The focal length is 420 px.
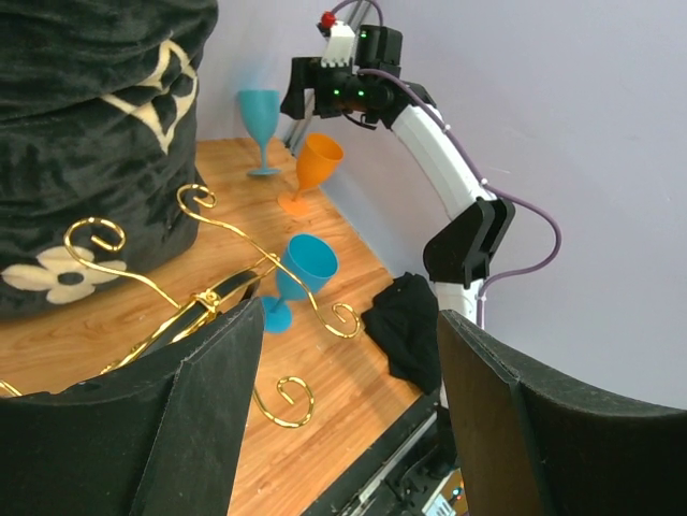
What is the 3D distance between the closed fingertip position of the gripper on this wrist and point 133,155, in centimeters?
39.0

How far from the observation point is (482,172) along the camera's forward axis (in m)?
0.826

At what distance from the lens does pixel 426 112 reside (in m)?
0.595

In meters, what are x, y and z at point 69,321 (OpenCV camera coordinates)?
(-0.375, 0.080, 0.555)

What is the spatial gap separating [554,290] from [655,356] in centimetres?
19.3

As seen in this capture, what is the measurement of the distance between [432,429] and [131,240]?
57.9 centimetres

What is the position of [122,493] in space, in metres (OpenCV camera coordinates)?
(-0.036, 0.037, 0.066)

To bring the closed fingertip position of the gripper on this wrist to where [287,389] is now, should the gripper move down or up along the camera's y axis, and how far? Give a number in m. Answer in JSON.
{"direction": "down", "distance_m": 0.181}

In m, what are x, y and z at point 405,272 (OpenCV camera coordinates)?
(0.125, 0.024, 0.954)

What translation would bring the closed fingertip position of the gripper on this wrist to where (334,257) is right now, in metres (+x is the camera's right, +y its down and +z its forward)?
(-0.023, -0.025, 0.501)

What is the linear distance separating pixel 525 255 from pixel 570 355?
21.3 centimetres

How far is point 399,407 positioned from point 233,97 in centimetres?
70.5

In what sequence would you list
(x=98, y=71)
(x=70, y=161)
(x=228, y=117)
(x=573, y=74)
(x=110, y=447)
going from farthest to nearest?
(x=228, y=117), (x=573, y=74), (x=70, y=161), (x=98, y=71), (x=110, y=447)

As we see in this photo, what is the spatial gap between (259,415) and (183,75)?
45.5cm

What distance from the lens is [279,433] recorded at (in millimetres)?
604

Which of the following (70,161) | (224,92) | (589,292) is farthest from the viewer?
(224,92)

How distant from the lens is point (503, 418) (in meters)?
0.083

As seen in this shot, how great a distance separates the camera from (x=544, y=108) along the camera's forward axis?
2.378ft

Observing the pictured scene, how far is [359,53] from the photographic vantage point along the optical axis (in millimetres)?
643

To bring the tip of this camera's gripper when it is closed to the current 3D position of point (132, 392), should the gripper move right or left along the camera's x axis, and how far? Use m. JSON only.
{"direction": "left", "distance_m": 0.035}

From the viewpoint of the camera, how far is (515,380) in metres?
0.083

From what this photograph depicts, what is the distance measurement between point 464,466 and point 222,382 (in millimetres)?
68

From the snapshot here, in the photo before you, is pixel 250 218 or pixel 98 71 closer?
pixel 98 71

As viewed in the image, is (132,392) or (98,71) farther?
(98,71)

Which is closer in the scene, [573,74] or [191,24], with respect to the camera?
[191,24]

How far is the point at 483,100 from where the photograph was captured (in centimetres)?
78.7

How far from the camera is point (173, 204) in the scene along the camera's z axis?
0.546 metres
